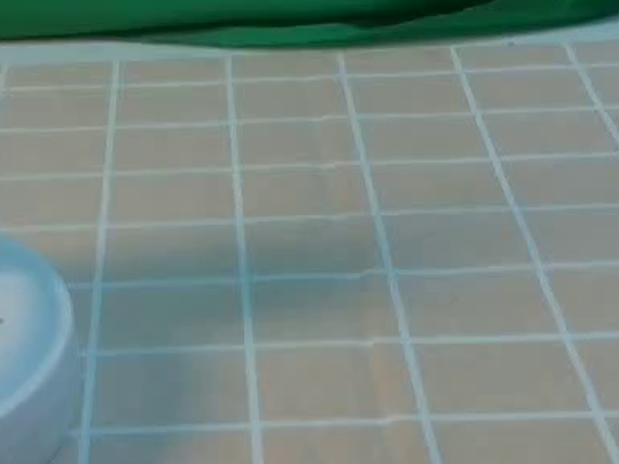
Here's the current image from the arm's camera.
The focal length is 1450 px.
the spot at (171,256) distance from lens (cm): 48.3
depth diff the spot at (441,52) - the spot at (50,199) (cm): 11.7
camera depth of the spot at (124,398) (cm): 41.5
the spot at (618,109) camera distance (cm): 58.3
real distance the spot at (29,397) to the spot at (171,256) (cm): 11.8
depth at the spot at (565,195) (cm): 52.4
the spot at (29,397) distance from viewpoint (cm): 37.4
